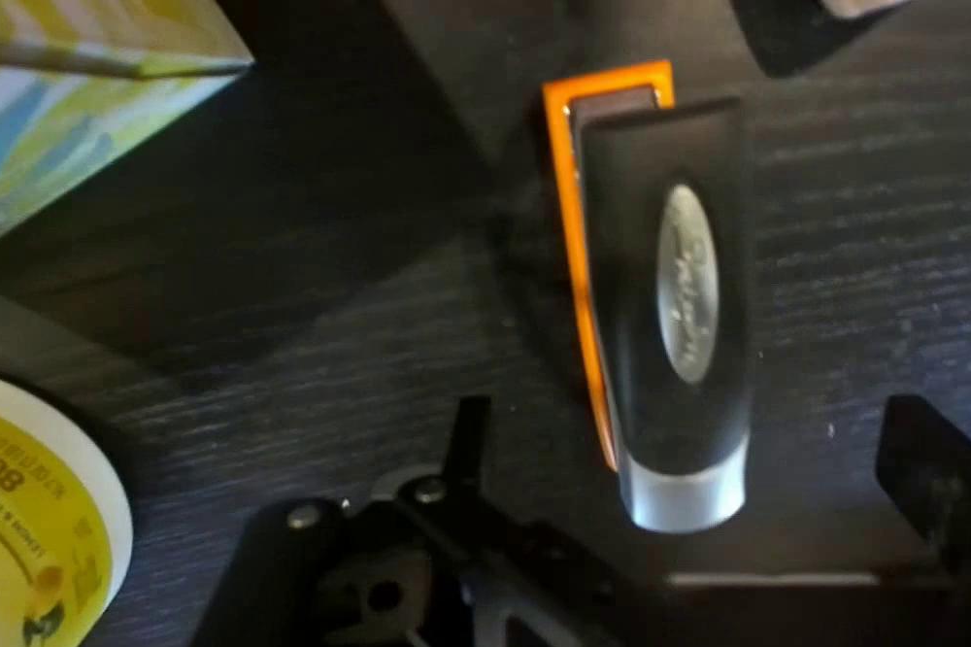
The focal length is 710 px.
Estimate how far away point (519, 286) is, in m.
0.220
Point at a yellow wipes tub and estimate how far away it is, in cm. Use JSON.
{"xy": [11, 544], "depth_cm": 17.8}
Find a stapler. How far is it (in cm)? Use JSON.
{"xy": [665, 292], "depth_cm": 16.1}
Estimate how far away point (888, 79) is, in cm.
20.7
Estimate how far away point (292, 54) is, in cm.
19.1
